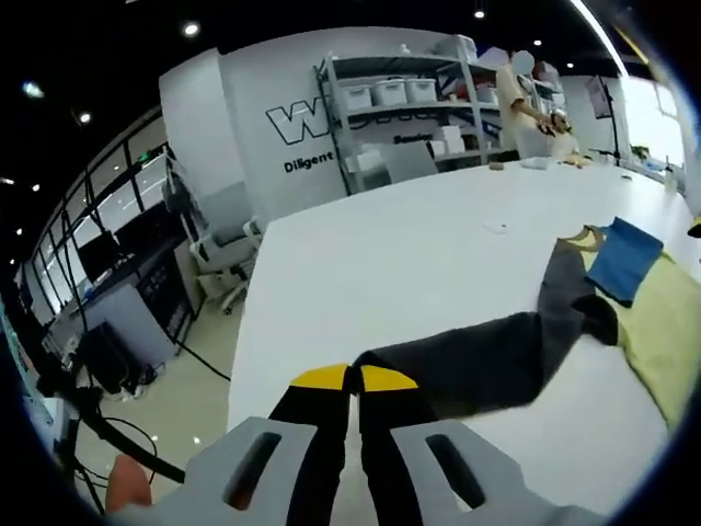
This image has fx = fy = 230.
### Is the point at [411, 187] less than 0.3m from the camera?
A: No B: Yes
A

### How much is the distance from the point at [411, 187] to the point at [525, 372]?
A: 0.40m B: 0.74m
B

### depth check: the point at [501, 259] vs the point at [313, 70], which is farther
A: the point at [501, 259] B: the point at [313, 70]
B

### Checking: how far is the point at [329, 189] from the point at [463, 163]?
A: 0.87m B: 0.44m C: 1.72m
C

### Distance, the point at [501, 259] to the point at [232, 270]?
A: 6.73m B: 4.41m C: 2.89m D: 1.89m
D

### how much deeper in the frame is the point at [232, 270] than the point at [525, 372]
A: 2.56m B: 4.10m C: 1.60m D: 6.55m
C

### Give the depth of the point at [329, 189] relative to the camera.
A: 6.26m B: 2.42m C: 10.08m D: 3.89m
B

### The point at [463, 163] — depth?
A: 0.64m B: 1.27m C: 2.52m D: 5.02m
C

